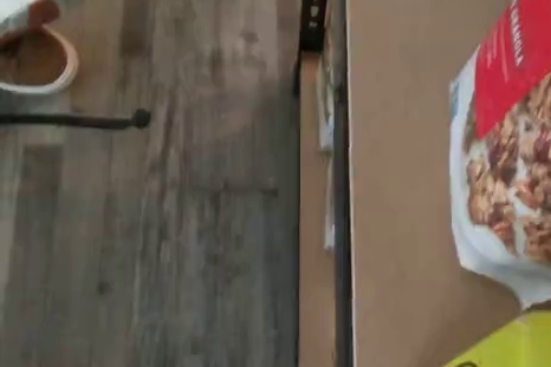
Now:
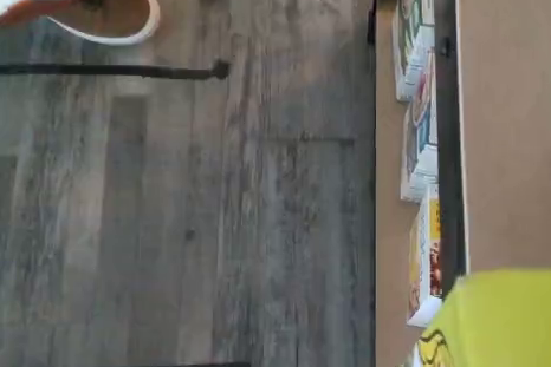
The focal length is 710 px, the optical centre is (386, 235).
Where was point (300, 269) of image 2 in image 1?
[221, 322]
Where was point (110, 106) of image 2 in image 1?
[22, 156]
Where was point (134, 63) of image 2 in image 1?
[49, 112]
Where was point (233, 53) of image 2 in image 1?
[154, 103]
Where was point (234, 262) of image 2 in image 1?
[151, 316]
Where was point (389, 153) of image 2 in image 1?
[313, 203]
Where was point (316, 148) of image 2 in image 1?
[239, 198]
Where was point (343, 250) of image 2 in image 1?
[266, 302]
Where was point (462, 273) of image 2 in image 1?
[352, 322]
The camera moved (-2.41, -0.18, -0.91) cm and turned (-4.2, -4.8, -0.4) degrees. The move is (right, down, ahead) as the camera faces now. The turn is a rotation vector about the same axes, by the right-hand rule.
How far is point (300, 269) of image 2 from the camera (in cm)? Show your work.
Match in image 1: (221, 322)
Lens distortion: small
Without the rotation = (221, 322) rotated by (4.2, 4.8, 0.4) degrees = (283, 268)
Parallax in x = 283 - 300 = -17 px
Pixels from centre = 283 - 386 = -103 px
Depth = (focal length · move right - pixels from centre · move ahead) / parallax = (710 · (-2.41) - (-103) · (-0.91)) / (-17) = (-1711.1 - 93.73) / (-17) = -1804.83 / (-17) = 106.2 cm
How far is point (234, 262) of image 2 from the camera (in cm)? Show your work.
Match in image 1: (151, 316)
Lens distortion: small
Without the rotation = (151, 316) rotated by (4.2, 4.8, 0.4) degrees = (216, 261)
Parallax in x = 216 - 234 = -18 px
Pixels from centre = 216 - 386 = -170 px
Depth = (focal length · move right - pixels from centre · move ahead) / parallax = (710 · (-2.41) - (-170) · (-0.91)) / (-18) = (-1711.1 - 154.7) / (-18) = -1865.8 / (-18) = 103.7 cm
